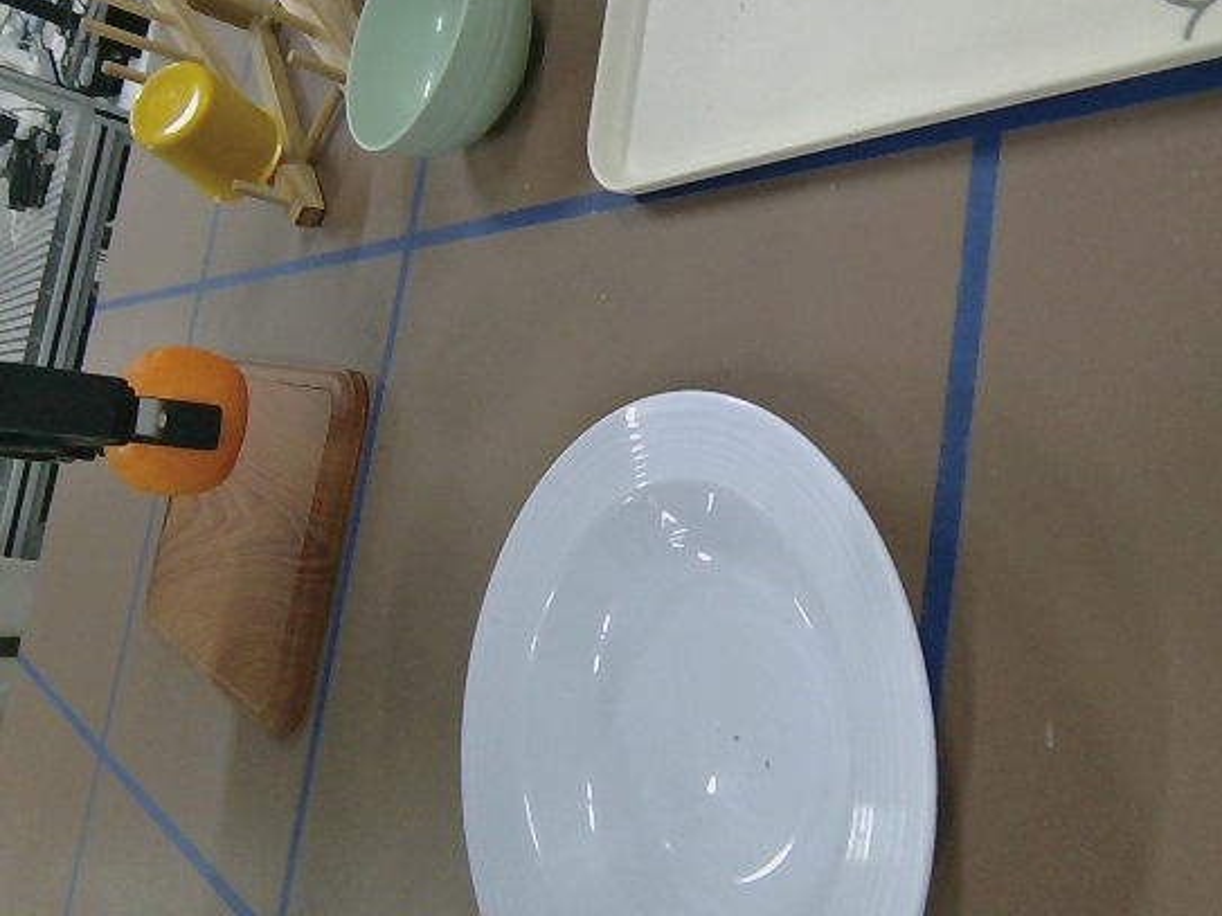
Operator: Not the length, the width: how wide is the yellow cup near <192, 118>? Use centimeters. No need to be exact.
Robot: around 7 centimeters
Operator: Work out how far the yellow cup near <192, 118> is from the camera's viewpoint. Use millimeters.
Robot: around 679 millimeters
